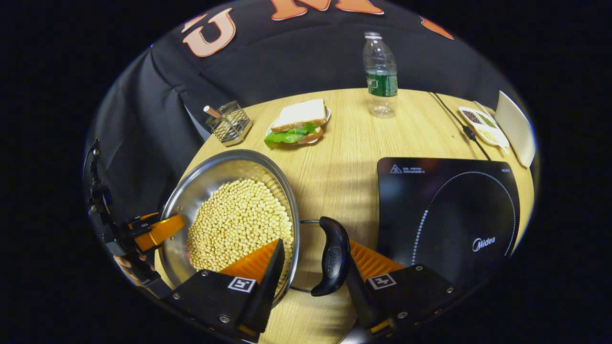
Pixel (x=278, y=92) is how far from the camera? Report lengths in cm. 59.1 cm.
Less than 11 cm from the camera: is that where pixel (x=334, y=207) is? No.
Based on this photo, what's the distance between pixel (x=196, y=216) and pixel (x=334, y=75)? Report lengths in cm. 64.1 cm.
